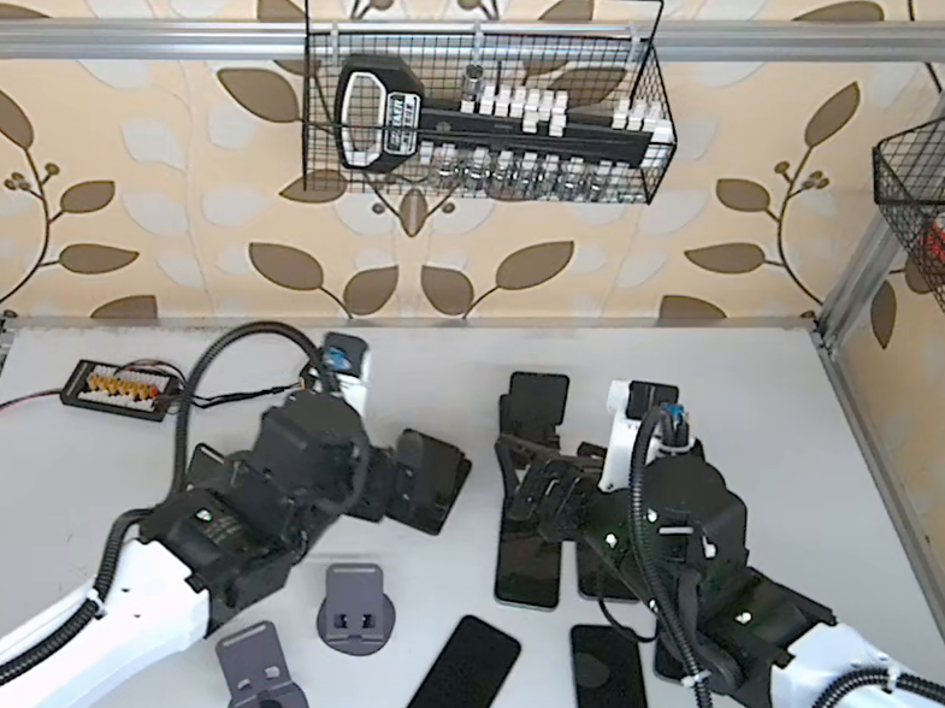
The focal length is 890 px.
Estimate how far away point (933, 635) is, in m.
0.942
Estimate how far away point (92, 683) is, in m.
0.488
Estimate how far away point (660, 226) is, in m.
1.146
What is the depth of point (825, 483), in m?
1.062
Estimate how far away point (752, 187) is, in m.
1.096
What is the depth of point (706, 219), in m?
1.128
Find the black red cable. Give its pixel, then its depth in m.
(47, 393), 1.144 m
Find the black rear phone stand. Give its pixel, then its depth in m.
(531, 411), 1.043 m
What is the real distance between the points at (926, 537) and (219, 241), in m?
0.950
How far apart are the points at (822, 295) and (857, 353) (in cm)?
9.5
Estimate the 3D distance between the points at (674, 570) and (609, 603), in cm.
36.3
